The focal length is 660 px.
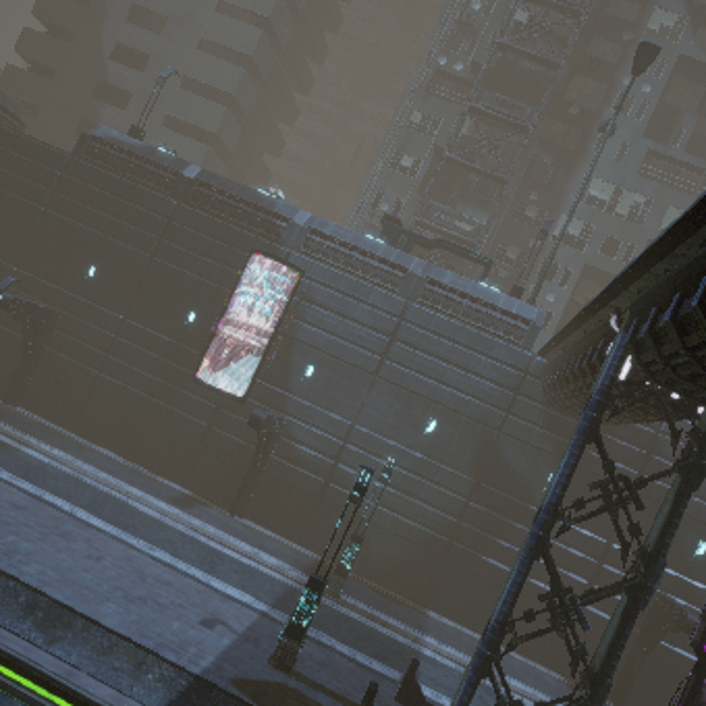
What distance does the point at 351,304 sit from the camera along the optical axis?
30146mm

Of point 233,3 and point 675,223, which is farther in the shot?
point 233,3

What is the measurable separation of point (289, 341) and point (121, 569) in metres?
14.2

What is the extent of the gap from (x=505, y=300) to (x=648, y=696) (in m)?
17.8

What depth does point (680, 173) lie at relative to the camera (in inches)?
1724

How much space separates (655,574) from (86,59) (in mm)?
50987

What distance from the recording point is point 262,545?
88.1ft

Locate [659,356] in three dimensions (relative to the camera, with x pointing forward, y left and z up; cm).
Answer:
(1275, -597, -9)

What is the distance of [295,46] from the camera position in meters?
53.8

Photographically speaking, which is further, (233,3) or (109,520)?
(233,3)

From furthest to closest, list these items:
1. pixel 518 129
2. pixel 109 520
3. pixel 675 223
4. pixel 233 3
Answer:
pixel 233 3, pixel 518 129, pixel 109 520, pixel 675 223

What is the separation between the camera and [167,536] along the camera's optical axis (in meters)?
22.8

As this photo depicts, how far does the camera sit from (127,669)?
1458 centimetres

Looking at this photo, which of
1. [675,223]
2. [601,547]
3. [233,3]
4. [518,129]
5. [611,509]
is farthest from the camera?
[233,3]

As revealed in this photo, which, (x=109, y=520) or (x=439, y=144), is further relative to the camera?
(x=439, y=144)

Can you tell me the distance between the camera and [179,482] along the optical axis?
100.0 feet

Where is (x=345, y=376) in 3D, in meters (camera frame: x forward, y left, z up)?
(29.99, 0.28, -1.15)

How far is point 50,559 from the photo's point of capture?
1722 cm

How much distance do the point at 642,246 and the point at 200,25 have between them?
34.2 meters

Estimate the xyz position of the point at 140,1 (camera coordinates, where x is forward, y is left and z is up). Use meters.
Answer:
(49.73, 15.20, 25.14)

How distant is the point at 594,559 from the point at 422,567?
7323 mm

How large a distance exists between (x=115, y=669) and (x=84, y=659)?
2.40 ft

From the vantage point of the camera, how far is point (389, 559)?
2869 centimetres
